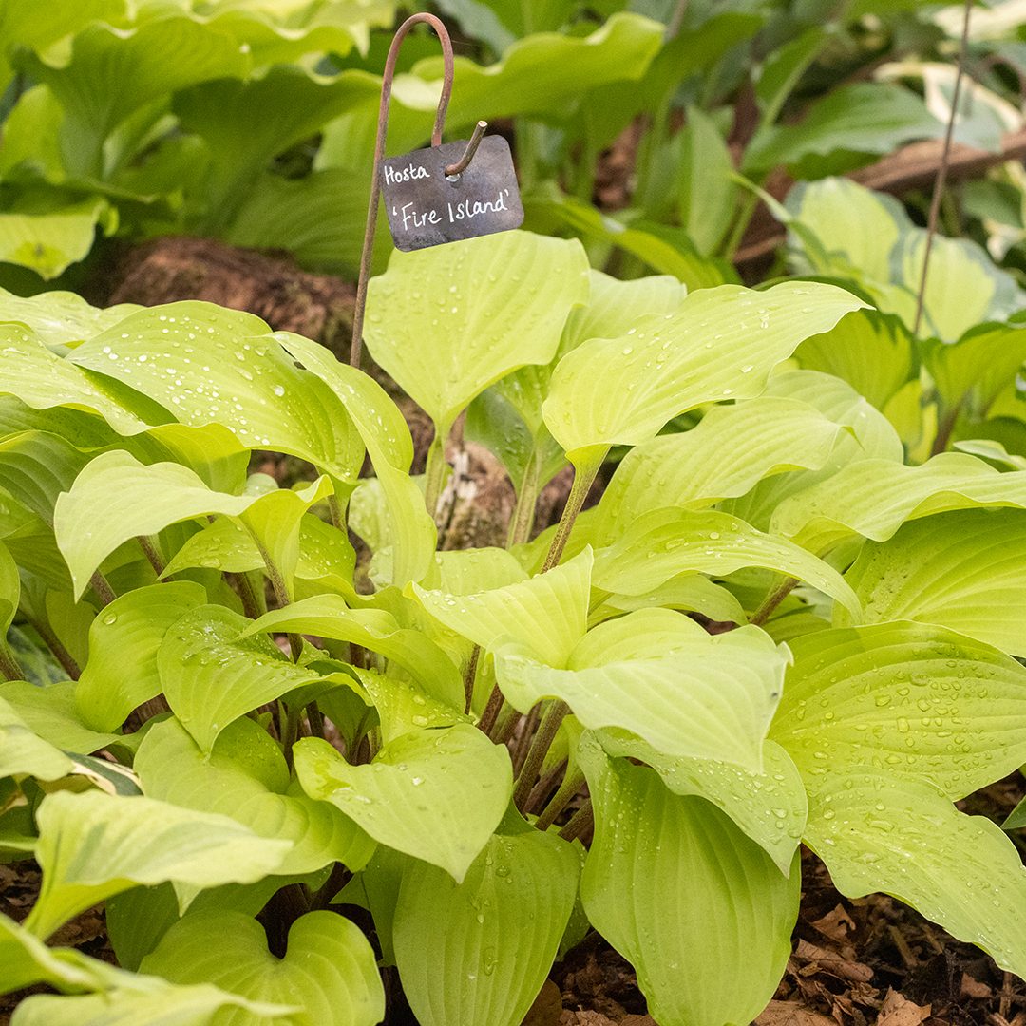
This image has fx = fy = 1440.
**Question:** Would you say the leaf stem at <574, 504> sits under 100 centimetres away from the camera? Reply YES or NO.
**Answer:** YES

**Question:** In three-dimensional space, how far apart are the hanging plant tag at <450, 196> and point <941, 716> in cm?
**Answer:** roughly 36.2 centimetres

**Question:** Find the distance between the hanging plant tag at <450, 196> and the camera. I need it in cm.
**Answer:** 75.5 centimetres, roughly.

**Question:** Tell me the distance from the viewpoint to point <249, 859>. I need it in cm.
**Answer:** 53.9 centimetres, roughly.

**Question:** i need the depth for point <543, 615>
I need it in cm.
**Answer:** That's 64.5 centimetres.

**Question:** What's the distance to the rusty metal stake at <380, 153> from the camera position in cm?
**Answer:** Roughly 78.5 centimetres.

